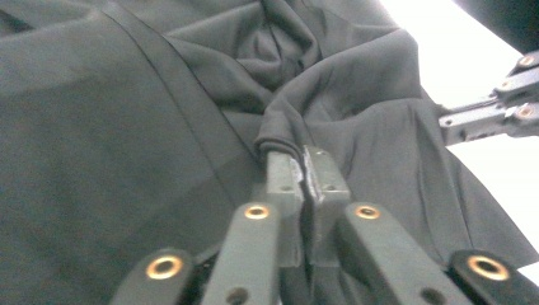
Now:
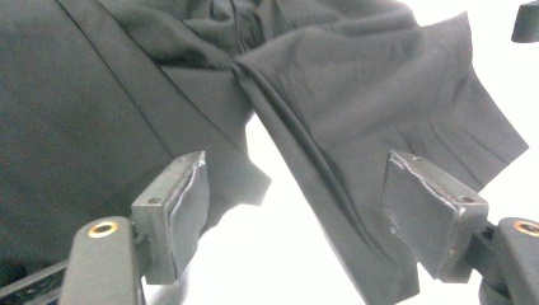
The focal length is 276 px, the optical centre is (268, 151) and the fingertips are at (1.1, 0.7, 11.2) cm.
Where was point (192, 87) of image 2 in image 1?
[247, 133]
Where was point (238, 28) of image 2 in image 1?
[283, 69]
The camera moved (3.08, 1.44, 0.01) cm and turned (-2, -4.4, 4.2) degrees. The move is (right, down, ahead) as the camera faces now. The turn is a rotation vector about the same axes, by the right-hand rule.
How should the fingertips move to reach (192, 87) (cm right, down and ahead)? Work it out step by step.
Match in image 1: (247, 133)
Lens distortion: small
With the camera's turn undone = (247, 133) rotated by (2, 4.4, -4.2) degrees = (267, 124)
Disparity in x = 267 - 192 = 75 px
Pixels from centre = 267 - 268 = -1 px
Depth = (focal length × move right - pixels from centre × move ahead) / disparity = (276 × 3.08 - (-1) × 0.01) / 75 = (850.08 - (-0.01)) / 75 = 850.09 / 75 = 11.3 cm
Right of the camera = (x - centre x) × depth / focal length = (192 - 268) × 11.3 / 276 = -3.1 cm
Down from the camera = (y - centre y) × depth / focal length = (87 - 151) × 11.3 / 276 = -2.6 cm
Offset = (right, down, depth) - fingertips = (-3.1, -2.6, 11.3) - (1.1, 0.7, 11.2) = (-4.2, -3.3, 0.1) cm
Would the fingertips close on that exact spot? no
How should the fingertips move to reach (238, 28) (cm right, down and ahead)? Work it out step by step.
Match in image 1: (283, 69)
Lens distortion: small
With the camera's turn undone = (283, 69) rotated by (2, 4.4, -4.2) degrees = (298, 56)
Disparity in x = 298 - 238 = 60 px
Pixels from centre = 298 - 268 = 30 px
Depth = (focal length × move right - pixels from centre × move ahead) / disparity = (276 × 3.08 - 30 × 0.01) / 60 = (850.08 - 0.3) / 60 = 849.78 / 60 = 14.2 cm
Right of the camera = (x - centre x) × depth / focal length = (238 - 268) × 14.2 / 276 = -1.5 cm
Down from the camera = (y - centre y) × depth / focal length = (28 - 151) × 14.2 / 276 = -6.3 cm
Offset = (right, down, depth) - fingertips = (-1.5, -6.3, 14.2) - (1.1, 0.7, 11.2) = (-2.6, -7.0, 3.0) cm
Would the fingertips close on that exact spot? no
